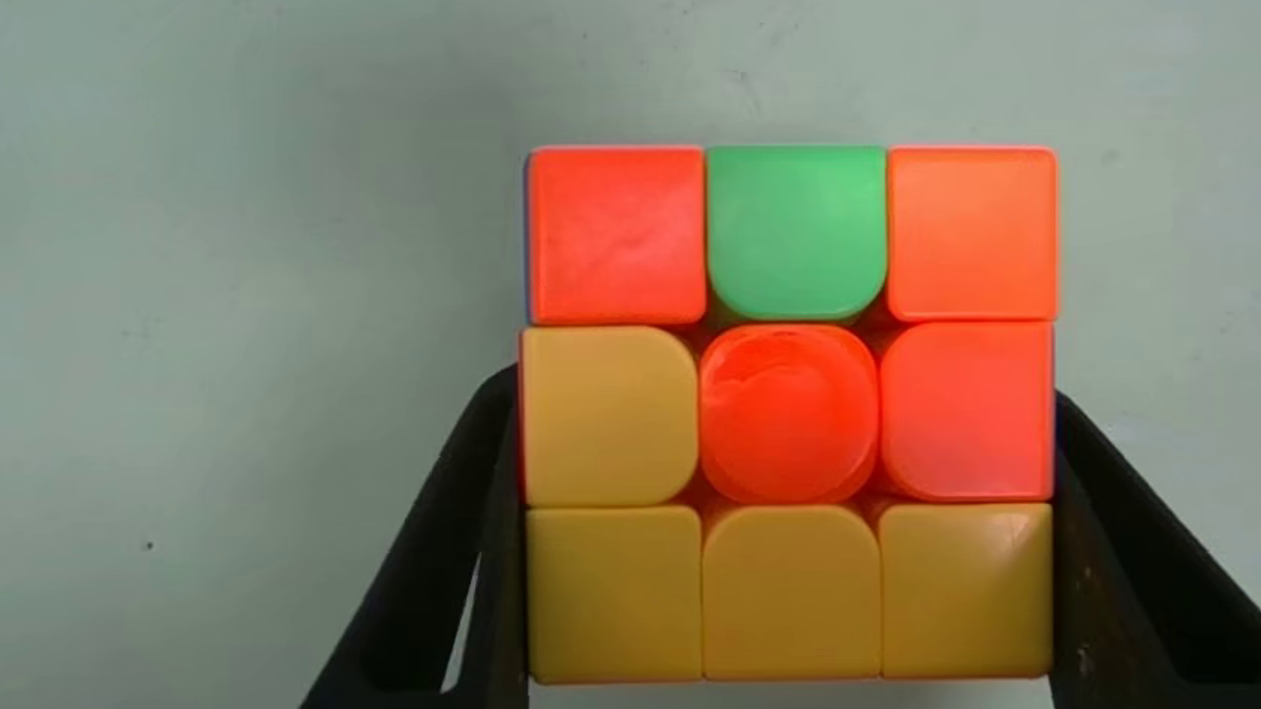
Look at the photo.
If someone blew on the tray near (107, 332) from the side facing away from the middle of the photo, which way would it drift in the image, left or right?

right

Sorting the image centre and the tray near (107, 332) by x ascending, which comes first, the object or the centre?

the object

